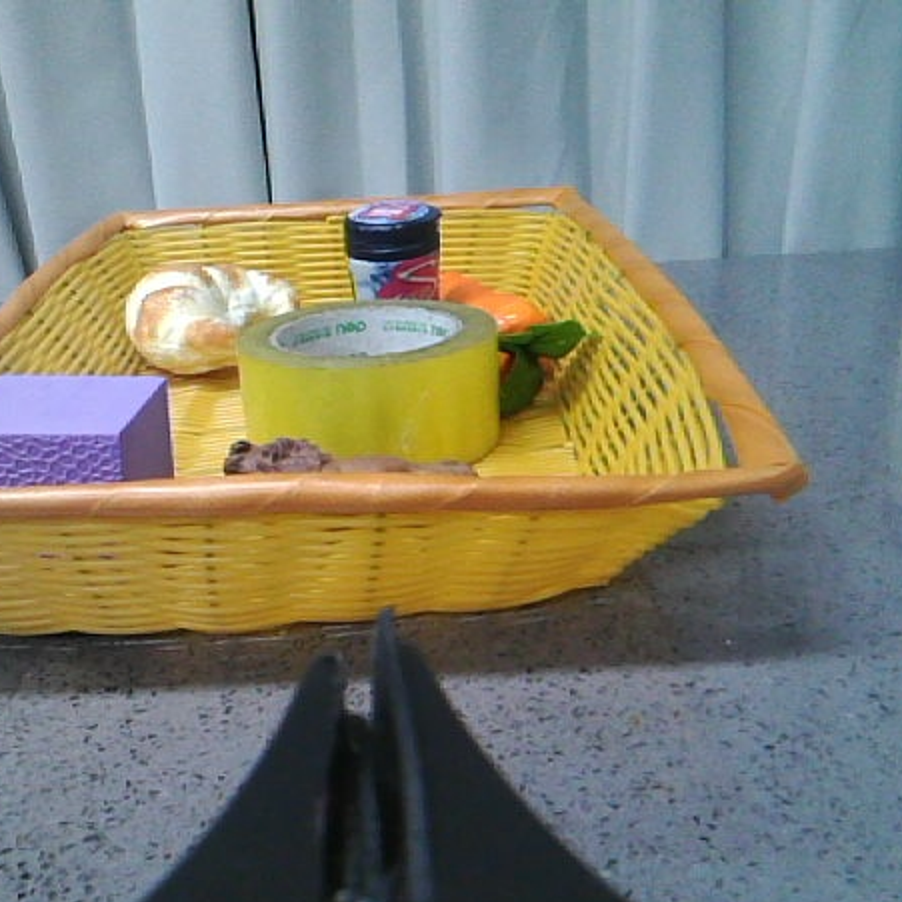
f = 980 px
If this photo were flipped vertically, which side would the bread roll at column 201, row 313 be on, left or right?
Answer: Left.
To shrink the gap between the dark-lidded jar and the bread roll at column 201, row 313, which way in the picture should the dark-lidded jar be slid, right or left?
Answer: Left.
